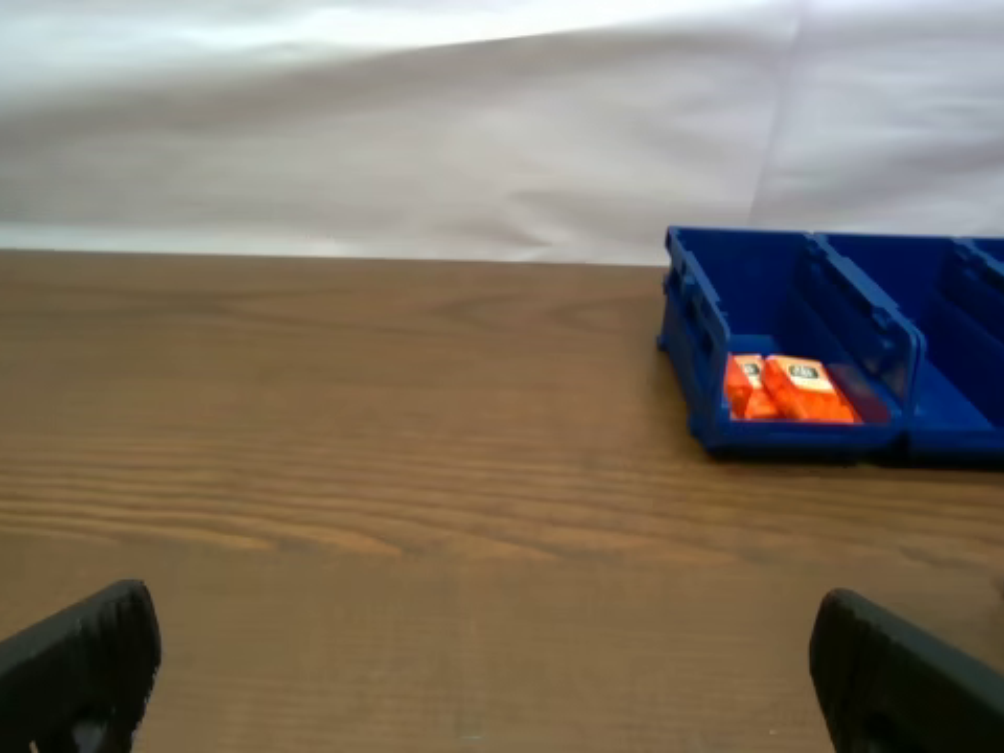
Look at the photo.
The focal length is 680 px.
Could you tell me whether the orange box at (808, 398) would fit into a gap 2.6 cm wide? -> No.
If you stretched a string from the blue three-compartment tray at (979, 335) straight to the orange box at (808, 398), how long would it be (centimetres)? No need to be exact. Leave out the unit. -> 15
